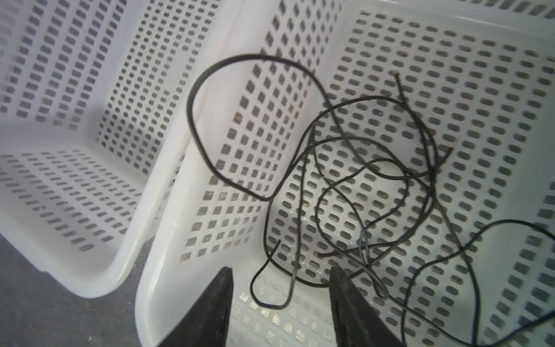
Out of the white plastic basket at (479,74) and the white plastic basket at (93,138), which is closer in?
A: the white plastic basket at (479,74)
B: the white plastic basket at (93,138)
A: the white plastic basket at (479,74)
